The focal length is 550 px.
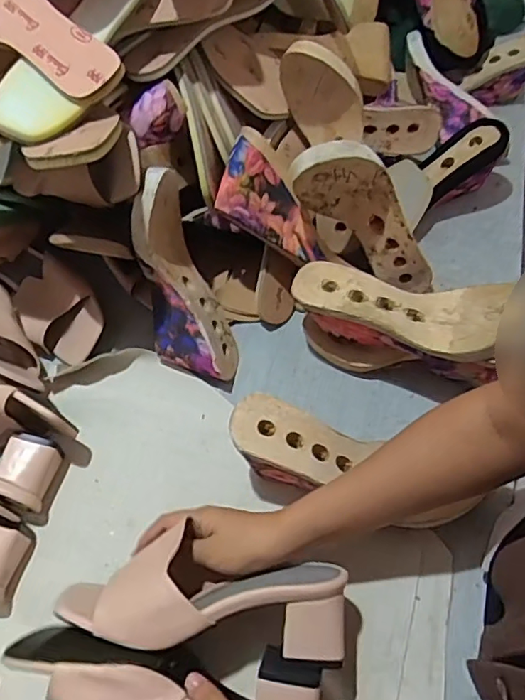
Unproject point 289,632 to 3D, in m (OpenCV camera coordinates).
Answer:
(0.021, 0.219, 0.440)

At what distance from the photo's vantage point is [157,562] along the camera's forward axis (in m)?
0.452

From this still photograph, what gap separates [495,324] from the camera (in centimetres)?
52.0

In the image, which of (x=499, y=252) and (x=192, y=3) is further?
(x=499, y=252)

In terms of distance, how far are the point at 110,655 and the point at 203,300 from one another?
1.123 ft

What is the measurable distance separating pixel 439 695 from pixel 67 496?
1.268 feet

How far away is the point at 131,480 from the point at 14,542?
0.117m

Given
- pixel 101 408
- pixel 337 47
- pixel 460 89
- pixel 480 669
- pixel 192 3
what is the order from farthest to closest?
pixel 460 89
pixel 337 47
pixel 101 408
pixel 192 3
pixel 480 669

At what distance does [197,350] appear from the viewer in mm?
592

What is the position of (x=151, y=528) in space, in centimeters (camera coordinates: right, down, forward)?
(-9.6, 15.4, 48.8)

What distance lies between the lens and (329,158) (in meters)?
0.497

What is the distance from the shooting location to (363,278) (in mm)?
561

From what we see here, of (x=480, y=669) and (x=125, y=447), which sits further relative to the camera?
(x=125, y=447)

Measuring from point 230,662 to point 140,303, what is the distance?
15.26 inches

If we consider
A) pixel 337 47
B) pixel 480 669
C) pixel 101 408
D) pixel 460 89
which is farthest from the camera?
pixel 460 89

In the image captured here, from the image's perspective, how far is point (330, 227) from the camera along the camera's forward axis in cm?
65.0

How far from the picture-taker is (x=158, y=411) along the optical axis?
2.019ft

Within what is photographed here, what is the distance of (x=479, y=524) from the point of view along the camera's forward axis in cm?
52.1

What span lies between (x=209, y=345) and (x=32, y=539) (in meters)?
0.257

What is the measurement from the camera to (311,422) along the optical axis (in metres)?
0.526

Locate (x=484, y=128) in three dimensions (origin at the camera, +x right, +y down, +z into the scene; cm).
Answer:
(27.7, -27.6, 66.5)

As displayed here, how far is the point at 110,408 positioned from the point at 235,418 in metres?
0.176

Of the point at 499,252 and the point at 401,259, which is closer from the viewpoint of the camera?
the point at 401,259
